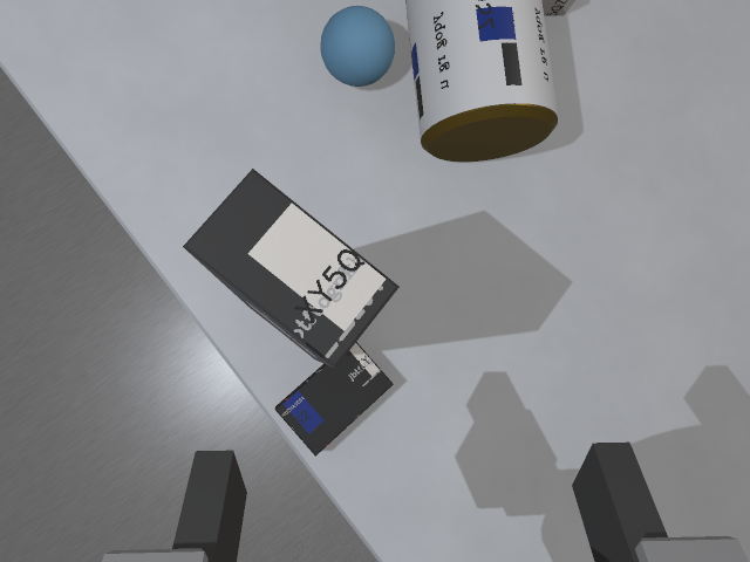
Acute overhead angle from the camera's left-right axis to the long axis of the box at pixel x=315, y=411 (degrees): 42 degrees
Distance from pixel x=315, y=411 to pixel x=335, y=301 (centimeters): 17 cm
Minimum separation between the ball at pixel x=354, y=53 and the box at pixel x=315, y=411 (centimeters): 15 cm
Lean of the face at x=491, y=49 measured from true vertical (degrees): 78 degrees
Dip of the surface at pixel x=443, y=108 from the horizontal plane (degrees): 55 degrees
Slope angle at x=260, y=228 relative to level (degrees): 0 degrees
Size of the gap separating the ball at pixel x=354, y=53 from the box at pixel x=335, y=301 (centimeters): 11 cm
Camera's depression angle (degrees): 79 degrees
